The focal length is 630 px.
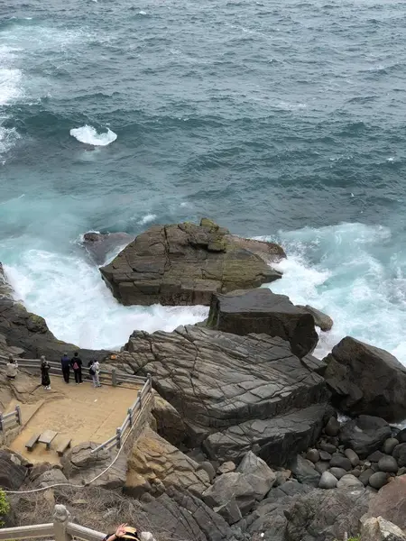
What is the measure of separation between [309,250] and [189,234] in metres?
10.7

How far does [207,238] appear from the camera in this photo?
46031 mm

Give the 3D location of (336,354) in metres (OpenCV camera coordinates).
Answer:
(7.75, 4.91, 36.81)

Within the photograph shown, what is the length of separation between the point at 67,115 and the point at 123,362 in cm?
4672

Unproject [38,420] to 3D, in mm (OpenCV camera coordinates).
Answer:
(-6993, 6380, 26859)

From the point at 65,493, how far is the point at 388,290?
31101 millimetres

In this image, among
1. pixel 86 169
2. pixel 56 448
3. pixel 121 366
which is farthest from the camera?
pixel 86 169

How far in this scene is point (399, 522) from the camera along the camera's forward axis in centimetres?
1869

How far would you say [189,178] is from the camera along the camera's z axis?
6206 centimetres

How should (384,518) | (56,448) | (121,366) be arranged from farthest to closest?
(121,366) → (56,448) → (384,518)

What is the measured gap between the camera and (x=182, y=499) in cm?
2408

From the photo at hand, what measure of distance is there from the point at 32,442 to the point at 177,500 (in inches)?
241

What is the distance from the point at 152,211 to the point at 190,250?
12.1 metres

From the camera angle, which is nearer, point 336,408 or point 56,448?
point 56,448

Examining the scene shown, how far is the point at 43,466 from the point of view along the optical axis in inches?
911

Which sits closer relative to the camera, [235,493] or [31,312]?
[235,493]

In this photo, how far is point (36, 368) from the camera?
1210 inches

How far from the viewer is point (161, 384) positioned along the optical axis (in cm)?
3158

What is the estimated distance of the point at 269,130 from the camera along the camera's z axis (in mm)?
71375

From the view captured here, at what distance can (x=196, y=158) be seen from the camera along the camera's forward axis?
65812 millimetres

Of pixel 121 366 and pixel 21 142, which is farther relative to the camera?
pixel 21 142

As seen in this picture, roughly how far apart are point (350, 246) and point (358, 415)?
1866cm

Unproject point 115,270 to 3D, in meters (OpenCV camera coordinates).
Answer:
(-6.09, -0.03, 43.81)
